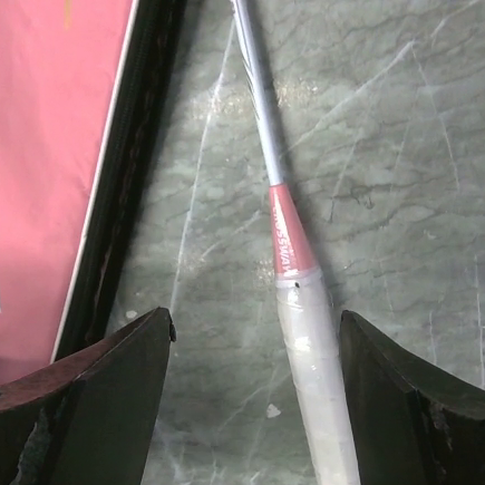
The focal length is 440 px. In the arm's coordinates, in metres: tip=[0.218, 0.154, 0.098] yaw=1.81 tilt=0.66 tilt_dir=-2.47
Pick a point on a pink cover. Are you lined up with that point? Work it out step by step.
Pink cover: at (10, 80)
Going straight down, the gripper lands at: (304, 264)
Error right in the image ≈ -0.150 m
Error up in the image ≈ 0.088 m
Image right, in the arm's axes = (cos(yaw), sin(yaw)) = (cos(1.81), sin(1.81)) = (-0.237, 0.972)
Image up, in the arm's axes = (-sin(yaw), cos(yaw)) = (-0.972, -0.237)
Move = error right · image right + error up · image up = -0.150 · (-0.237, 0.972) + 0.088 · (-0.972, -0.237) = (-0.050, -0.167) m
Goal = tip + move = (0.218, 0.154) + (-0.050, -0.167) = (0.168, -0.013) m
Distance to move = √((-0.050)² + (-0.167)²) = 0.174 m
Lined up (within 0.02 m)? 0.174 ≥ 0.02, so no
